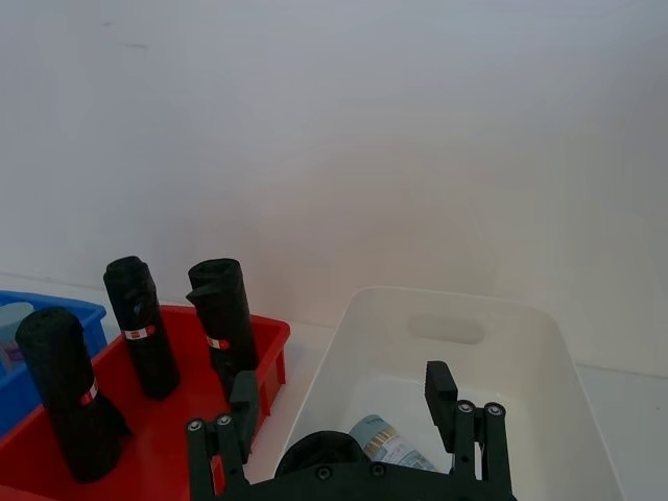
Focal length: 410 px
depth of the white box at pixel (511,381) (inches)	16
the spot at (504,52) observed depth (inches)	14
more remote of the spot at (23,433) and the spot at (122,26)	spot at (122,26)
